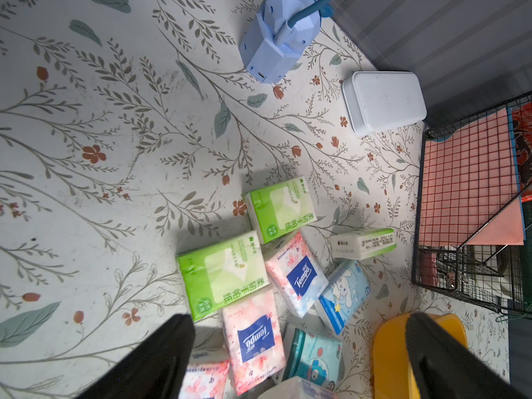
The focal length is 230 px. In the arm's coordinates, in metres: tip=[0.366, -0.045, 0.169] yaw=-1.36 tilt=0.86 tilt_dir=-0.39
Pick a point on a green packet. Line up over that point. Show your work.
Green packet: at (223, 270)
Where the gripper would land: (216, 285)
Error right in the image ≈ 0.006 m
Error up in the image ≈ 0.012 m
Image right, in the arm's axes = (cos(yaw), sin(yaw)) = (cos(-1.36), sin(-1.36)) = (0.209, -0.978)
Image up, in the arm's axes = (-sin(yaw), cos(yaw)) = (0.978, 0.209)
Move = error right · image right + error up · image up = 0.006 · (0.209, -0.978) + 0.012 · (0.978, 0.209) = (0.013, -0.003) m
New position = tip + move = (0.366, -0.045) + (0.013, -0.003) = (0.379, -0.048) m
Length of the move = √(0.013² + (-0.003)²) = 0.013 m
Lined up before moving (within 0.02 m)? 0.013 < 0.02, so yes
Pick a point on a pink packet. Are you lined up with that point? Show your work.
Pink packet: at (250, 318)
Where the gripper would land: (216, 285)
Error right in the image ≈ 0.034 m
Error up in the image ≈ -0.030 m
Image right, in the arm's axes = (cos(yaw), sin(yaw)) = (cos(-1.36), sin(-1.36)) = (0.209, -0.978)
Image up, in the arm's axes = (-sin(yaw), cos(yaw)) = (0.978, 0.209)
Move = error right · image right + error up · image up = 0.034 · (0.209, -0.978) + (-0.030) · (0.978, 0.209) = (-0.022, -0.040) m
New position = tip + move = (0.366, -0.045) + (-0.022, -0.040) = (0.344, -0.085) m
Length of the move = √((-0.022)² + (-0.040)²) = 0.046 m
Lined up (within 0.02 m)? 0.046 ≥ 0.02, so no
